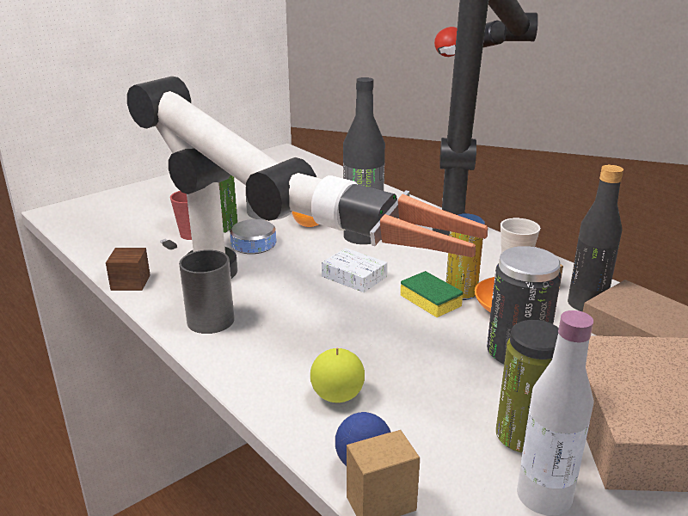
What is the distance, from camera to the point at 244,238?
4.131ft

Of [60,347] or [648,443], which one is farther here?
[60,347]

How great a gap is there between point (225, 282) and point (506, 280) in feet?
1.33

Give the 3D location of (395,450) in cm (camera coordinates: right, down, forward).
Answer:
(5.3, 20.0, 72.1)

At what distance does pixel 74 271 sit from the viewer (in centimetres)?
126.3

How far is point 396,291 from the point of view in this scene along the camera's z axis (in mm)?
1155

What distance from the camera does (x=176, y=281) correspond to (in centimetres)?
118.7

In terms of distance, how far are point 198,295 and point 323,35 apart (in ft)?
12.85

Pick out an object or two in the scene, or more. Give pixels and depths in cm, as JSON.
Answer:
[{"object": "sponge", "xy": [431, 293], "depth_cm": 109.5}, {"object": "block", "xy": [127, 269], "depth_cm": 114.1}]

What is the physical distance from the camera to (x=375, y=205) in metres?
0.87

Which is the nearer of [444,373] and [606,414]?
[606,414]

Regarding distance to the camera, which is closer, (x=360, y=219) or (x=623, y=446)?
(x=623, y=446)

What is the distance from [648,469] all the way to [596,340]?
0.19 metres

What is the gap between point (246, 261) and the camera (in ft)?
4.10

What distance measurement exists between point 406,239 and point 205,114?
402mm

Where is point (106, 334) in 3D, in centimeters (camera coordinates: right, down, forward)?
(-57.6, 18.6, 168.1)

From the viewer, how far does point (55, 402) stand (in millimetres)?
2323

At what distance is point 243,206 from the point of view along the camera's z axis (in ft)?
4.81
